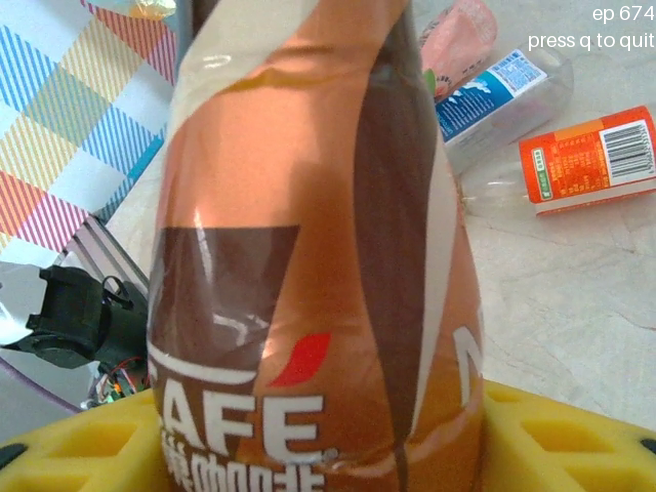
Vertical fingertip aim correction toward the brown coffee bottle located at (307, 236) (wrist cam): up
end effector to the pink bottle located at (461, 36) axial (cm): 33.7
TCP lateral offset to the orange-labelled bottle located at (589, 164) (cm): right by 17.2
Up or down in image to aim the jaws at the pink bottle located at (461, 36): up
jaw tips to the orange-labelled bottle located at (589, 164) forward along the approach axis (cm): 19.1
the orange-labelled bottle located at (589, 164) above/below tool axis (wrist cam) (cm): up by 0.6
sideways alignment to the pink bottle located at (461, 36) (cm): right by 12.1
